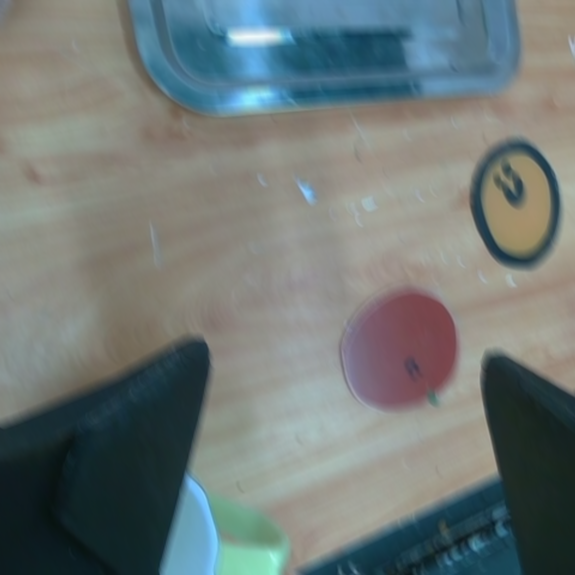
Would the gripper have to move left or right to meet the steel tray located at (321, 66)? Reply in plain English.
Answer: Left!
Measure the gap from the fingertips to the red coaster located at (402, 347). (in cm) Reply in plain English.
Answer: The fingertips are 19.7cm from the red coaster located at (402, 347).
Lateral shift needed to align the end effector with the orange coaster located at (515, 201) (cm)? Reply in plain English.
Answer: That's 12.0cm to the right.
